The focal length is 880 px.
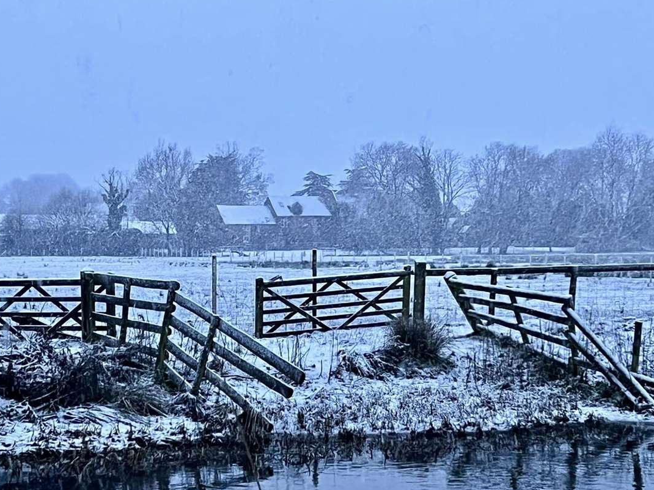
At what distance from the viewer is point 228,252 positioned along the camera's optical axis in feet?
257

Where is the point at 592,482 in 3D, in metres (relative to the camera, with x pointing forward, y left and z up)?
(9.54, -2.90, -2.60)

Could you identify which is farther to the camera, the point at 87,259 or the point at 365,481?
the point at 87,259

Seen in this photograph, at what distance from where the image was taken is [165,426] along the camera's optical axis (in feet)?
37.4

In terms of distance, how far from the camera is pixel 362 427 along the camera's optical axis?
12.0m

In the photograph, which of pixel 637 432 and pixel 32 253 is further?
pixel 32 253

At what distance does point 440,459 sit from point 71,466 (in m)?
4.38

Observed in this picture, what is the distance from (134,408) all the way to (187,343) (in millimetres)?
2863

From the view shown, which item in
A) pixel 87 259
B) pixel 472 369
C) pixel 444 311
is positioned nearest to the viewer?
pixel 472 369

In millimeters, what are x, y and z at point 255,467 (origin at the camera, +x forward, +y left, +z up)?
(10156, 838, -2599)

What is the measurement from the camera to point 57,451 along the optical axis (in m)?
10.4

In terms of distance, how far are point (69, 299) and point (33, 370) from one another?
14.4 ft

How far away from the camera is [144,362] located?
531 inches

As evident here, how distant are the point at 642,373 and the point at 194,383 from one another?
25.2ft

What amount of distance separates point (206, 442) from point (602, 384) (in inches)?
257

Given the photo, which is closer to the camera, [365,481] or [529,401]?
[365,481]

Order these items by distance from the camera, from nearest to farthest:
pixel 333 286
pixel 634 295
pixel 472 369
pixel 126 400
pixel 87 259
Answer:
pixel 126 400
pixel 472 369
pixel 634 295
pixel 333 286
pixel 87 259

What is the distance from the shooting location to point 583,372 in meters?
14.3

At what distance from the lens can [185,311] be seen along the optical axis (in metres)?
23.3

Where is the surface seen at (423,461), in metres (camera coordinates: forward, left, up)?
(10.59, -1.17, -2.63)

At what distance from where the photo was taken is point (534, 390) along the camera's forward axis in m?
13.8

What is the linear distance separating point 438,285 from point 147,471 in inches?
961

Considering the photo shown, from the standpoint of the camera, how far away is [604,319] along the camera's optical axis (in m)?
19.5
